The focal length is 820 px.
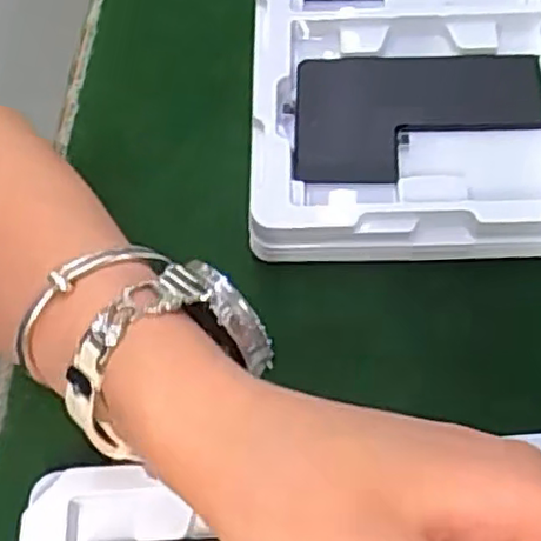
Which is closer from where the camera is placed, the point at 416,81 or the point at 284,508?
the point at 284,508

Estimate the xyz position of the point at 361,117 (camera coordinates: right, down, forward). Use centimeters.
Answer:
(3.9, -6.6, 34.4)

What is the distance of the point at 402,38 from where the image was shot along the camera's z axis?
36.0 centimetres

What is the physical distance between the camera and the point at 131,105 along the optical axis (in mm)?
386

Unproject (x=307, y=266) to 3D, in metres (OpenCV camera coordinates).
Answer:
(0.016, -0.002, 0.346)

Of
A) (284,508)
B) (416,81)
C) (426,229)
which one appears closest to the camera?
(284,508)

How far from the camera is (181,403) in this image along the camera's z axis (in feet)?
0.717

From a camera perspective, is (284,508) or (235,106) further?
(235,106)

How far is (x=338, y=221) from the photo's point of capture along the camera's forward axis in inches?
12.48

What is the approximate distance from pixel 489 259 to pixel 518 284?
0.050 feet

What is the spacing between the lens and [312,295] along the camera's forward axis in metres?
0.348

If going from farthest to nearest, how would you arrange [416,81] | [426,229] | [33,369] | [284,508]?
1. [416,81]
2. [426,229]
3. [33,369]
4. [284,508]

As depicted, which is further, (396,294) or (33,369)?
(396,294)

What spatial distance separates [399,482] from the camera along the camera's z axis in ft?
0.635

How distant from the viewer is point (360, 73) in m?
0.358

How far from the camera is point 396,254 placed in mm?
336

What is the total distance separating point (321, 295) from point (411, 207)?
5.6cm

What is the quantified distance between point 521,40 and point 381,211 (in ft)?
0.358

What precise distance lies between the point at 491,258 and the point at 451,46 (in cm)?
9.8

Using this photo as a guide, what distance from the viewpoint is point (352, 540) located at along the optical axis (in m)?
0.184

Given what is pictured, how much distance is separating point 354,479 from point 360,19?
0.237 meters

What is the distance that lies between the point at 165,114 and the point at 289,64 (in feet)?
0.214

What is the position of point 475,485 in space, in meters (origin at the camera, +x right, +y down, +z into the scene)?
(0.048, 0.050, 0.193)
